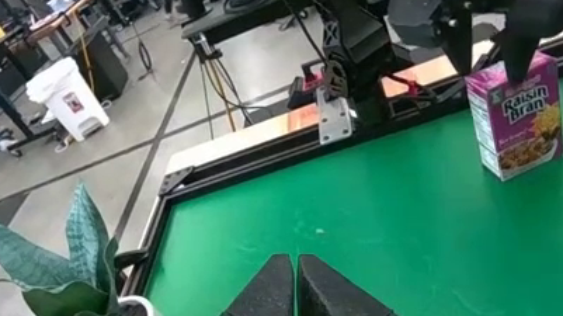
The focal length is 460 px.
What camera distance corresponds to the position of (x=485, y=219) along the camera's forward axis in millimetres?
491

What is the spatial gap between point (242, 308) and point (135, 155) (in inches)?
128.24

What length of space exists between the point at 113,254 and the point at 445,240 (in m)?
0.349

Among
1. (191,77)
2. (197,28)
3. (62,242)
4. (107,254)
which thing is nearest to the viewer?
(107,254)

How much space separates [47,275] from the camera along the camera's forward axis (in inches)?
16.92

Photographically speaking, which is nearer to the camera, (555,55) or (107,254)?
(107,254)

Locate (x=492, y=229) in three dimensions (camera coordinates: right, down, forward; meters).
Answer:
(0.216, 0.075, 0.478)

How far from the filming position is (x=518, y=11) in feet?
1.292

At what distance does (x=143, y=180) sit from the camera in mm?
2811

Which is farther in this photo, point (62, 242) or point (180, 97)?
point (180, 97)

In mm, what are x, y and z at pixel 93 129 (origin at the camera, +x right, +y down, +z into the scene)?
(-1647, -244, 3890)

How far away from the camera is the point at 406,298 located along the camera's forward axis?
1.475ft

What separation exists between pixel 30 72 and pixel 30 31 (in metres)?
0.463

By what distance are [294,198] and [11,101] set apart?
440.4 centimetres

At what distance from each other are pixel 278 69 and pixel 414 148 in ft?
8.775

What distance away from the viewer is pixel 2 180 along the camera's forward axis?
12.779ft

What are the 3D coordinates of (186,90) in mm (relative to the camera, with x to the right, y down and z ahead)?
(-801, -554, 3787)

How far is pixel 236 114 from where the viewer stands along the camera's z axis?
5.163 ft

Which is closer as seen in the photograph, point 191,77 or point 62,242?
point 62,242

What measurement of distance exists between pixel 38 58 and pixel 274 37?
231.2cm

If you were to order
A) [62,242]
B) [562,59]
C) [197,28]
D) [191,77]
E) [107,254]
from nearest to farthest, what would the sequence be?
[107,254] → [562,59] → [197,28] → [62,242] → [191,77]

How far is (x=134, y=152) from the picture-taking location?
3219 millimetres

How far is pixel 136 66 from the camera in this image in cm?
489.2
